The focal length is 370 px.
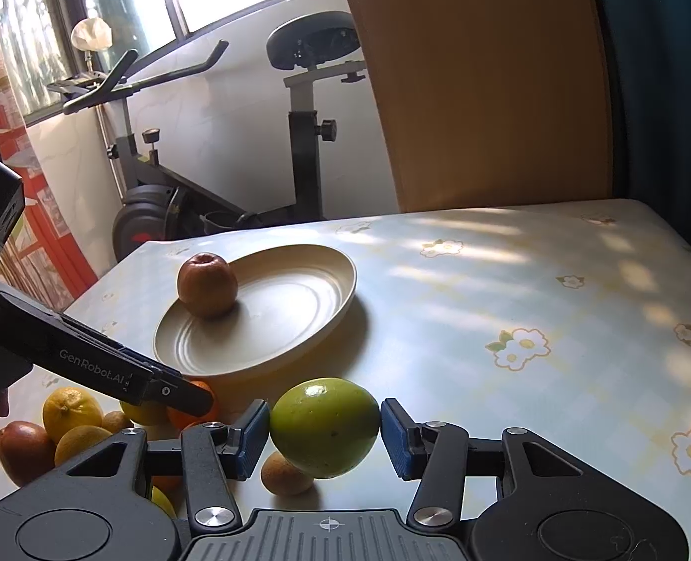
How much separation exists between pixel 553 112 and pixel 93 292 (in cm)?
76.1

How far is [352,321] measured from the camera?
0.305 meters

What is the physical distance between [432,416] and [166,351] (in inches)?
9.26

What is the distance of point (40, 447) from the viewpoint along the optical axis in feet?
0.652

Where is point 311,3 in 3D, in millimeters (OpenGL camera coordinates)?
(-82, 808, -850)

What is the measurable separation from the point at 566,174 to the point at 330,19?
501mm

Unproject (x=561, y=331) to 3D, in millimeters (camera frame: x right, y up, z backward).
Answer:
(156, -32, -234)

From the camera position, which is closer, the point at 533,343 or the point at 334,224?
the point at 533,343

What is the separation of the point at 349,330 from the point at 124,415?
0.194 meters

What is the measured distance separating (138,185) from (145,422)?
1.002 metres

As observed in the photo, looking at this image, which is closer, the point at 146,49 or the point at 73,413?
the point at 73,413

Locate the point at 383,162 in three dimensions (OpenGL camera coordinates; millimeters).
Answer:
(115, 357, -1084)

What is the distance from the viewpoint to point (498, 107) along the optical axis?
1.327ft

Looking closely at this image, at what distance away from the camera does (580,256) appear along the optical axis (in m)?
0.304

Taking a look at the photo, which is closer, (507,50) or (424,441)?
(424,441)

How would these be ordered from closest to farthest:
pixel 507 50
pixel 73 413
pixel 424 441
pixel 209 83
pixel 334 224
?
pixel 424 441 < pixel 73 413 < pixel 507 50 < pixel 334 224 < pixel 209 83

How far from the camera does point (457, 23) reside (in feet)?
1.166

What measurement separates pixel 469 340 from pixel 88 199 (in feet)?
4.698

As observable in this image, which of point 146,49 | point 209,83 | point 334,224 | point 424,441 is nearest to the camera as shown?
point 424,441

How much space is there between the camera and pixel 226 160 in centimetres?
121.2

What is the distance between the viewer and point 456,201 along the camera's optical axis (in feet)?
1.618

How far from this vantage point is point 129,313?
434 mm

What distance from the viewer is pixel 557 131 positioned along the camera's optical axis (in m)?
0.395
